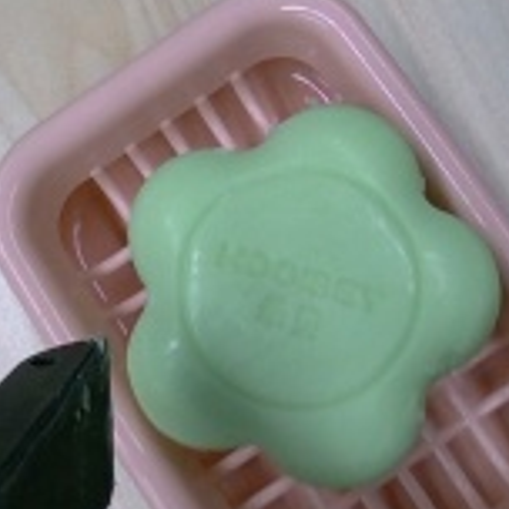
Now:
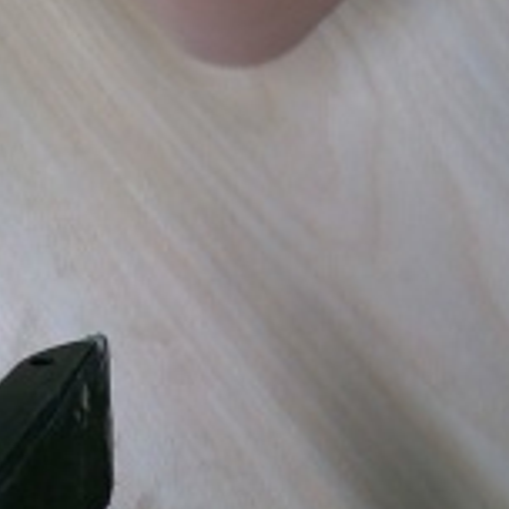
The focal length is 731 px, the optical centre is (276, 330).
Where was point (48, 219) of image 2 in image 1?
out of view
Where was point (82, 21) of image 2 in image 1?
out of view
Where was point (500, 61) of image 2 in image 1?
out of view
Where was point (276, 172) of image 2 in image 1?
out of view
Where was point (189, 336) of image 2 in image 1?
out of view
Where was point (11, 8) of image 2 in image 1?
out of view
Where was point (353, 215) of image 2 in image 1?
out of view
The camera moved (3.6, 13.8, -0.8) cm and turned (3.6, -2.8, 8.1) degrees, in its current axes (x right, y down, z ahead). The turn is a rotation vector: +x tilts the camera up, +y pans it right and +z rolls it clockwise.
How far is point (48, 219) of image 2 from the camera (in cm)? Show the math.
Same point in image 1: out of view, so can't triangulate
Depth ~ 16.9 cm
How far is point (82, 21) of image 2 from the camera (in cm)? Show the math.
Same point in image 1: out of view, so can't triangulate
Depth ~ 17.3 cm
